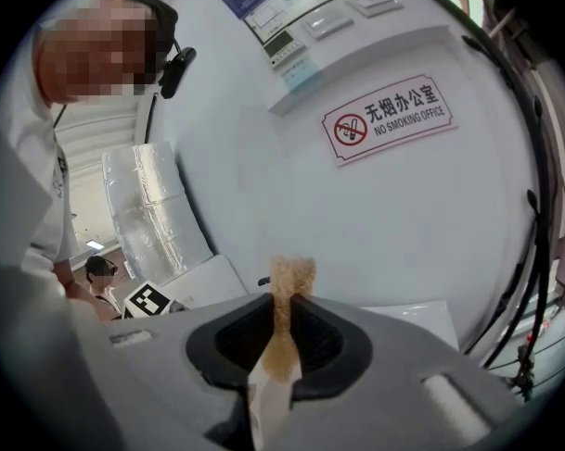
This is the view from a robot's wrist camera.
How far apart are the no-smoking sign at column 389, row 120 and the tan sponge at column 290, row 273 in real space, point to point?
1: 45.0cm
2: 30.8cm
2

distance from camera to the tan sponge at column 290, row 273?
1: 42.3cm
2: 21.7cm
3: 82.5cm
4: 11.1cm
4

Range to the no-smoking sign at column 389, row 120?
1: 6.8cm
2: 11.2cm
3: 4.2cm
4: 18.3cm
4

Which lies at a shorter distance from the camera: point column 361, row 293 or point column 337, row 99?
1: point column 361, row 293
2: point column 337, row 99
2

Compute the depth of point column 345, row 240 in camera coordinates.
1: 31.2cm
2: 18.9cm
1

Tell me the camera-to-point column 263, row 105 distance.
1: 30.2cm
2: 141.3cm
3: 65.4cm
1

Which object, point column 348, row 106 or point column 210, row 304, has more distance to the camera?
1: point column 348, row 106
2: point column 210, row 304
2

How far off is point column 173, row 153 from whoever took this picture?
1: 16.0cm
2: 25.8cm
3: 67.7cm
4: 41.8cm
3

